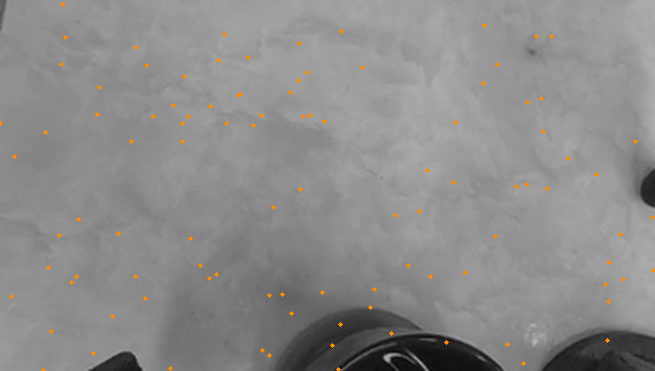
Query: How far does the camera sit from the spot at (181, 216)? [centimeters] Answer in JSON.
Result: {"answer_cm": 35.4}
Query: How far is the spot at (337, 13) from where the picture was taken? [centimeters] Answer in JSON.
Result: {"answer_cm": 37.6}
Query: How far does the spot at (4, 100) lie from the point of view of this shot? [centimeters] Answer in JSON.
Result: {"answer_cm": 34.7}
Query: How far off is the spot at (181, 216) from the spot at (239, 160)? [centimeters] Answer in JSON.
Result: {"answer_cm": 3.6}
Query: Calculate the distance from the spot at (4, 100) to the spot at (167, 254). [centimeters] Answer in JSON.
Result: {"answer_cm": 9.4}
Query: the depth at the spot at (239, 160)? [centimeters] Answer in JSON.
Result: {"answer_cm": 36.1}
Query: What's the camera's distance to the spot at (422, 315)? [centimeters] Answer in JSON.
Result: {"answer_cm": 37.0}
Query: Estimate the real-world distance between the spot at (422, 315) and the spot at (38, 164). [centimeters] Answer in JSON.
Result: {"answer_cm": 18.6}
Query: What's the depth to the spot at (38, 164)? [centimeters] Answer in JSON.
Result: {"answer_cm": 34.8}
